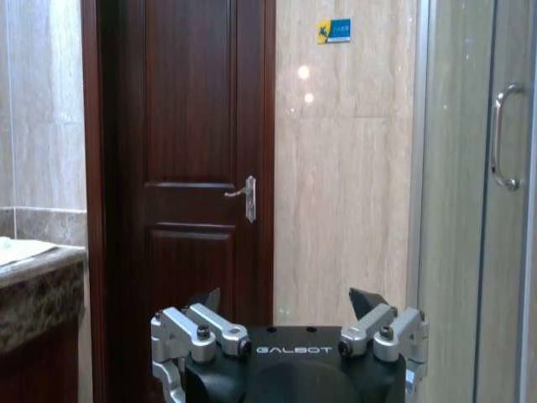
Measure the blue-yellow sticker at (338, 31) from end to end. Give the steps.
Physical size ≈ 12.0 cm
Edges: (317, 31), (350, 31)
Apparent size = 350 − 317 = 33 px
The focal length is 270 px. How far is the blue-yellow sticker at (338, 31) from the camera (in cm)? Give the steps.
Depth = focal length × physical size ÷ apparent size = 270 × 12.0 ÷ 33 = 98.2 cm
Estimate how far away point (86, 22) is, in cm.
113.0
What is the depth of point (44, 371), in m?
1.090
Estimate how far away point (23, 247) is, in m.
1.080
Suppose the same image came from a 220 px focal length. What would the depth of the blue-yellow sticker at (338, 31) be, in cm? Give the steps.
Depth = focal length × physical size ÷ apparent size = 220 × 12.0 ÷ 33 = 80.0 cm
